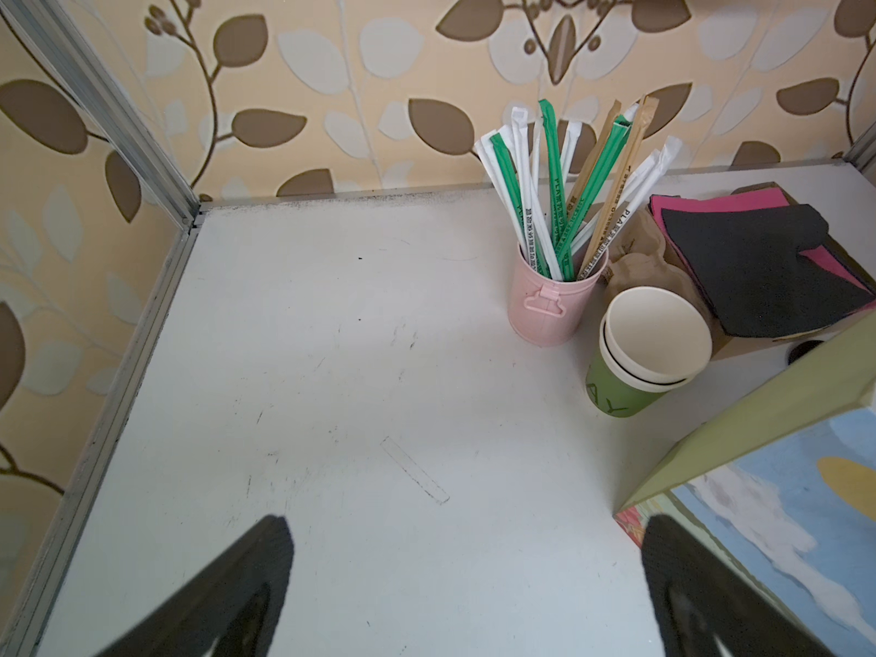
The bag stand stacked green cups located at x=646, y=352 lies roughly 272 mm from the fingertips.
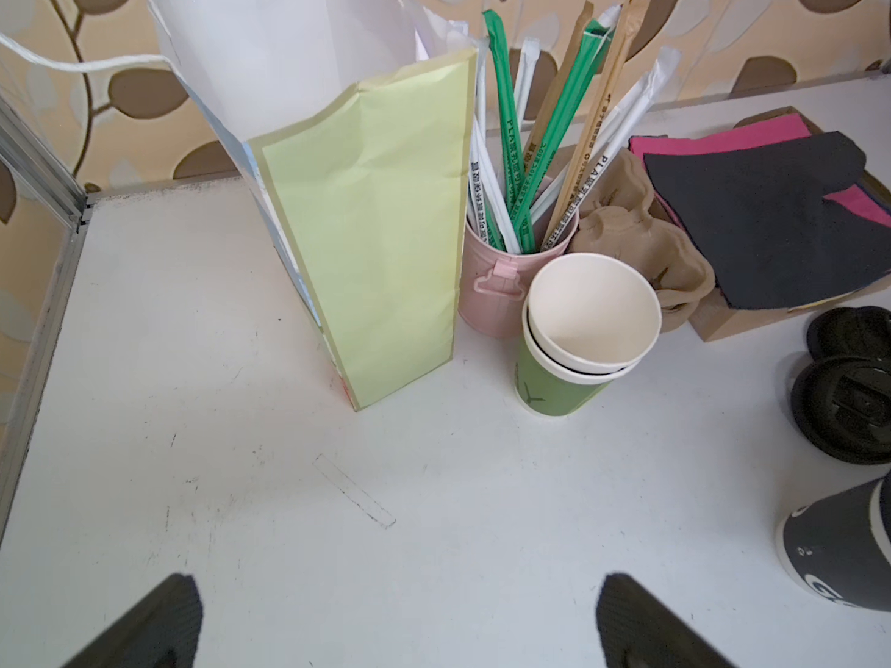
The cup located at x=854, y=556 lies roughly 343 mm from the fingertips.
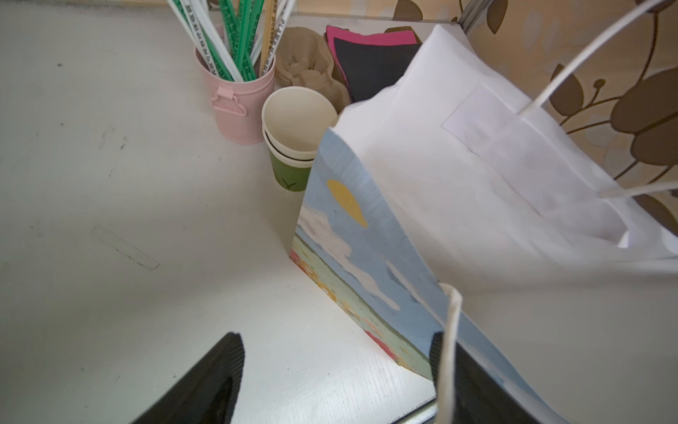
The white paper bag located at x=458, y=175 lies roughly 169 mm from the fingertips.
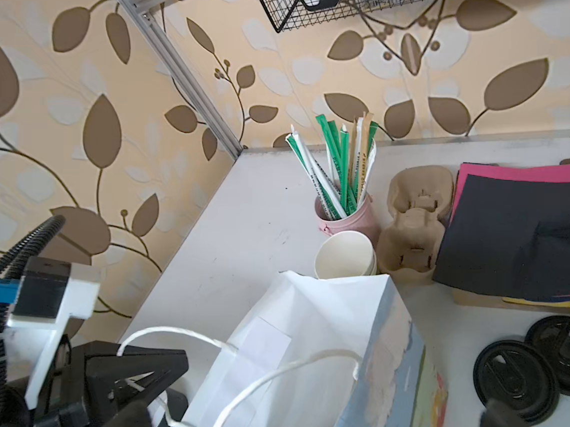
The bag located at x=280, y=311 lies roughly 217 mm from the fingertips.
